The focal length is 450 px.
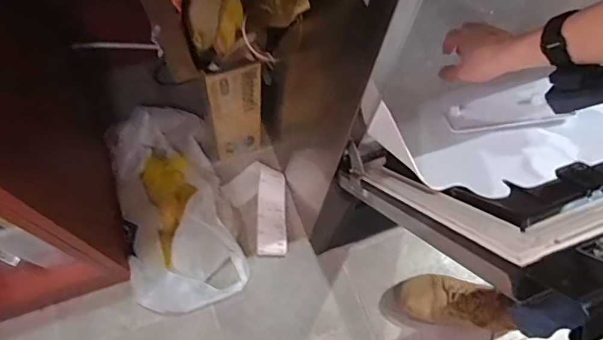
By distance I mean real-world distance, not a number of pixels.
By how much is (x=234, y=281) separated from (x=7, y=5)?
67.8 centimetres

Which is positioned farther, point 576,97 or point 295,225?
point 295,225

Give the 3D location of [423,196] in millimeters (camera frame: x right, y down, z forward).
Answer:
(121, 26, 440)

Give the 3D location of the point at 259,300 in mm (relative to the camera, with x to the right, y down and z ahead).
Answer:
(-85, 264, 905)

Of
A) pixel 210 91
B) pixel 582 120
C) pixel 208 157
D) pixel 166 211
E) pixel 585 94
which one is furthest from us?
pixel 208 157

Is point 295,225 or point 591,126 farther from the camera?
point 295,225

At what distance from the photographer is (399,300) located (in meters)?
0.910

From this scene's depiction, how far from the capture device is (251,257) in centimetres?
91.4

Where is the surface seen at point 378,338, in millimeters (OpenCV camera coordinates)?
(150, 330, 874)

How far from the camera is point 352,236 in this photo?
0.971 m

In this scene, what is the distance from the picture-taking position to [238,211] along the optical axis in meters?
0.946

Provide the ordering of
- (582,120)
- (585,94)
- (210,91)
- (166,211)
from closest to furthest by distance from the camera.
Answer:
(585,94), (582,120), (210,91), (166,211)

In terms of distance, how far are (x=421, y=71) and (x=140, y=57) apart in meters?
0.632

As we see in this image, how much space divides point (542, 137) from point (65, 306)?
0.849m

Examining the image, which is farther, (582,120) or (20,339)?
(20,339)

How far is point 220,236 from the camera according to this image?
2.884ft

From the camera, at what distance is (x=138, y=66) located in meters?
1.006

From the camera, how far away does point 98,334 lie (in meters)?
0.831

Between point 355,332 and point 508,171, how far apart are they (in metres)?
0.554

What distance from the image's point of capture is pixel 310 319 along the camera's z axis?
89.4 cm

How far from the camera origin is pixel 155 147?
0.949 m

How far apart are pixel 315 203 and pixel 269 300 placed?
0.228 metres

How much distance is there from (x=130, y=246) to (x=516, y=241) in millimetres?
713
